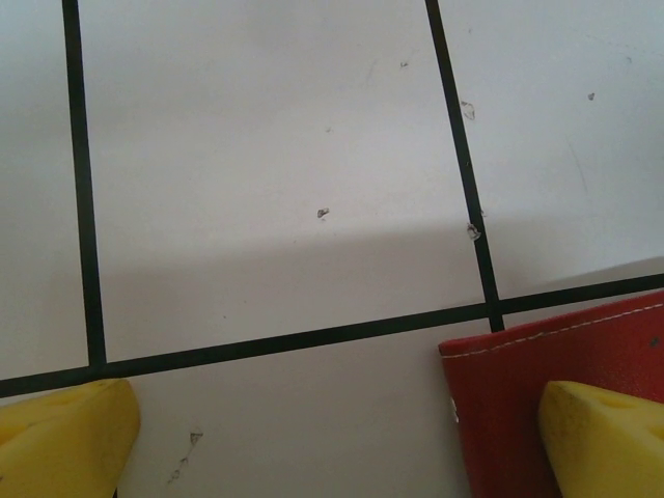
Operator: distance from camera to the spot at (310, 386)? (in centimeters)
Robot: 10.0 centimeters.
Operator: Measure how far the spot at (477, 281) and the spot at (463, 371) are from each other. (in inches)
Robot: 1.0 inches.
